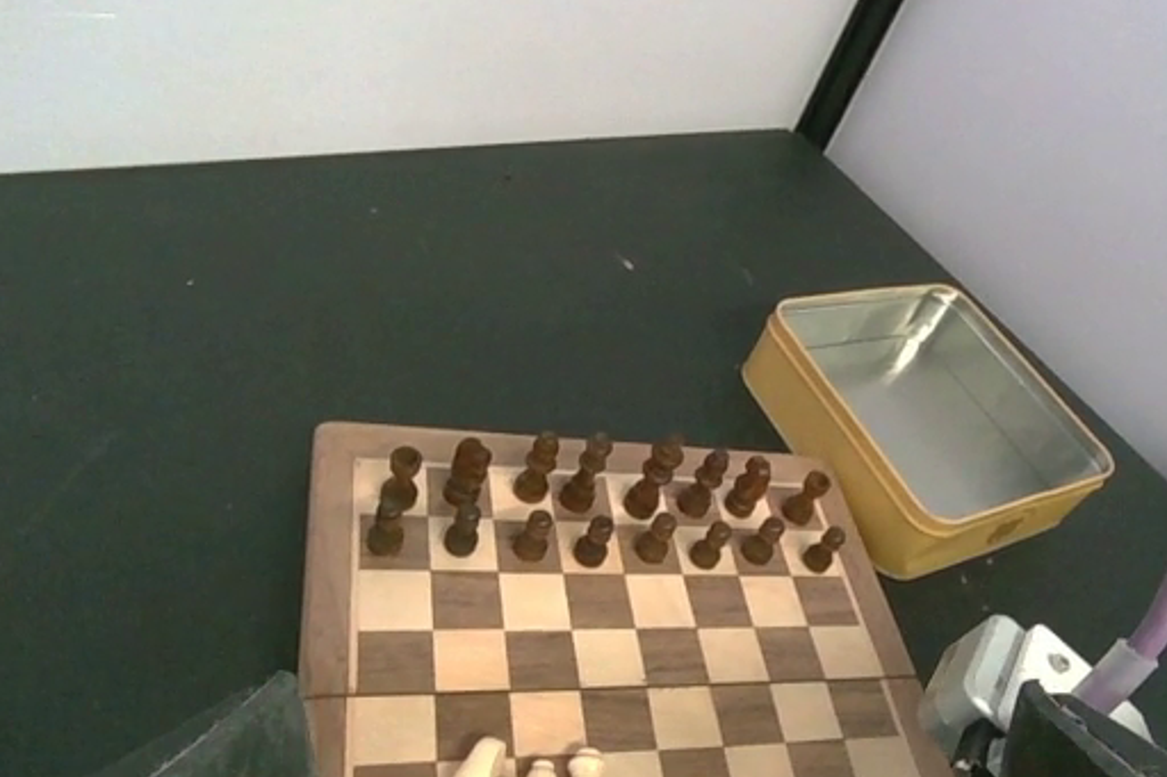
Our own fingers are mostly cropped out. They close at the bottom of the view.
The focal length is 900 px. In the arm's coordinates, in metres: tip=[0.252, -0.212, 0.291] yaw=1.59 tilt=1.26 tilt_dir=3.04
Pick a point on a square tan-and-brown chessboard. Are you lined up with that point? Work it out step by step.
Square tan-and-brown chessboard: pixel (746, 696)
Spot straight below the gripper: below the image
Gap right in the image ≈ 0.131 m
Gap up in the image ≈ 0.161 m
Image right, in the arm's axes = (cos(yaw), sin(yaw)) = (cos(1.59), sin(1.59)) = (-0.019, 1.000)
Image up, in the arm's axes = (-sin(yaw), cos(yaw)) = (-1.000, -0.019)
Move = gap right · image right + gap up · image up = 0.131 · (-0.019, 1.000) + 0.161 · (-1.000, -0.019) = (-0.163, 0.128) m
Target = tip + move = (0.252, -0.212) + (-0.163, 0.128) = (0.089, -0.084) m
Distance to move = √((-0.163)² + 0.128²) = 0.207 m
Lined up (within 0.02 m)? 0.207 ≥ 0.02, so no
